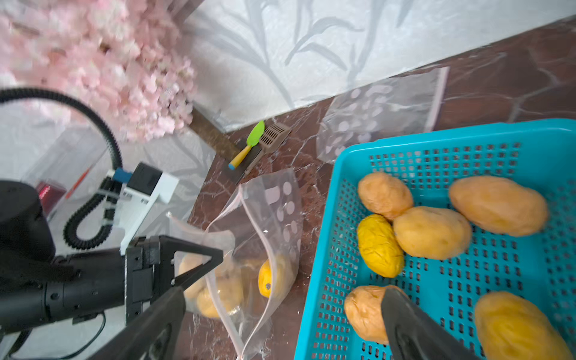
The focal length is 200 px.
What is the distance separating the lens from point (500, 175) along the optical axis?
0.862 ft

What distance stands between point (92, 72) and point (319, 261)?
50.2 cm

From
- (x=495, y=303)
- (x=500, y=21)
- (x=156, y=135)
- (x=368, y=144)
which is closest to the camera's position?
(x=495, y=303)

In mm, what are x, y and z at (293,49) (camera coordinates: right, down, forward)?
(33, -331, 543)

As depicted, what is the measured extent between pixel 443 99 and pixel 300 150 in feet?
1.059

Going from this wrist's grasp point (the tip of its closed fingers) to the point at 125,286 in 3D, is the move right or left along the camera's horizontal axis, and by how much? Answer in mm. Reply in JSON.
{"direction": "left", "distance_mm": 142}

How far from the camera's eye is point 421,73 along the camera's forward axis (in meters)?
0.458

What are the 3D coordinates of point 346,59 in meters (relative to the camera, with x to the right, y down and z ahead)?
(0.171, -0.297, 0.527)

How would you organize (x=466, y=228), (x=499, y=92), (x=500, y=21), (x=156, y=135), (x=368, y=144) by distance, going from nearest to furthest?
(x=466, y=228)
(x=368, y=144)
(x=499, y=92)
(x=500, y=21)
(x=156, y=135)

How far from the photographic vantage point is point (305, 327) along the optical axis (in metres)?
0.253

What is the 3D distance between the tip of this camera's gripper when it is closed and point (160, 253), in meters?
0.166

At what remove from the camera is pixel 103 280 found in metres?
0.192

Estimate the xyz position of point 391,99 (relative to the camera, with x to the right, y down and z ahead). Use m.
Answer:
(0.251, -0.174, 0.458)

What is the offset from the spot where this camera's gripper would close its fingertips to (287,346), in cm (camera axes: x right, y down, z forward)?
(1.0, 21.9, 25.9)

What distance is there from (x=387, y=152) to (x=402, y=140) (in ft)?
0.086

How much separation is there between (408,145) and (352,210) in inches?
4.88

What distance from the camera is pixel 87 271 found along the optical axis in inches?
7.47

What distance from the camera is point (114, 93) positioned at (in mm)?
409

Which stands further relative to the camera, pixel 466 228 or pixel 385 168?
pixel 385 168

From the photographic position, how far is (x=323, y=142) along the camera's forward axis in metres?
0.500

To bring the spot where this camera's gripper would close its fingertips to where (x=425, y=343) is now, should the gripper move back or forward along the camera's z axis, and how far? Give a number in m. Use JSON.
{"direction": "back", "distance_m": 0.027}

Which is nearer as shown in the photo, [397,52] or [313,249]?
[313,249]

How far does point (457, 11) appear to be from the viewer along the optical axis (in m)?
0.395

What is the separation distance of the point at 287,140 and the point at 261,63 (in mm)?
226

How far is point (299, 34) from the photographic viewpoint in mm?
507

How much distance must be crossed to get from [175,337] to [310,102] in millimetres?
674

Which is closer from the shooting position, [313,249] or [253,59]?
[313,249]
